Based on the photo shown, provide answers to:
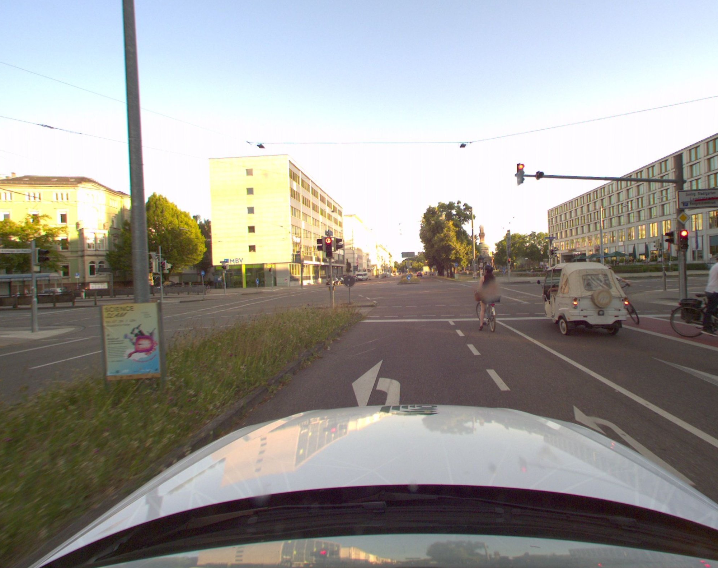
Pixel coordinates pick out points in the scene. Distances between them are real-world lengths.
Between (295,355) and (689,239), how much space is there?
2863 inches

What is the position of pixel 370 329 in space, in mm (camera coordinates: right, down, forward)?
(393, 1233, 9768)

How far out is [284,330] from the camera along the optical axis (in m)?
7.31

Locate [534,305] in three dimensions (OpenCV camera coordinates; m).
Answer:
(7.90, 0.98, 14.73)

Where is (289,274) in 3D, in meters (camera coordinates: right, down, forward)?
(-11.68, -1.70, 63.09)

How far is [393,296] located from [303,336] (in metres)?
16.6

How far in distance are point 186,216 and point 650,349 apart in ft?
218

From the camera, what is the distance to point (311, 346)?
7.04 metres

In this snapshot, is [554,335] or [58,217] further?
[58,217]

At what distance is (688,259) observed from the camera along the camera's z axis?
5845cm

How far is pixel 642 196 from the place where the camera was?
70.8 meters

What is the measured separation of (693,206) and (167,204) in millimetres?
64835

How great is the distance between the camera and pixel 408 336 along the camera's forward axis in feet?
27.5

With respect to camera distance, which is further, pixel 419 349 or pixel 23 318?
pixel 23 318

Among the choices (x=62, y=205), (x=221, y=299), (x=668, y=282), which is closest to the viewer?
(x=668, y=282)

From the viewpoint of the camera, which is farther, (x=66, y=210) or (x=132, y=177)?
(x=66, y=210)

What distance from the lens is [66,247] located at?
179 feet

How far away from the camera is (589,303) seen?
7.36 metres

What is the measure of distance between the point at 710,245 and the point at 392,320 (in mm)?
74452

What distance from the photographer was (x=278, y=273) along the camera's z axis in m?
63.2

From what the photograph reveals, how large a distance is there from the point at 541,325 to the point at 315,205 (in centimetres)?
7374

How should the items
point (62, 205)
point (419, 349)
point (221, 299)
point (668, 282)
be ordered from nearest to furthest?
1. point (419, 349)
2. point (668, 282)
3. point (221, 299)
4. point (62, 205)

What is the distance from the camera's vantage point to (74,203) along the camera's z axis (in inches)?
2244
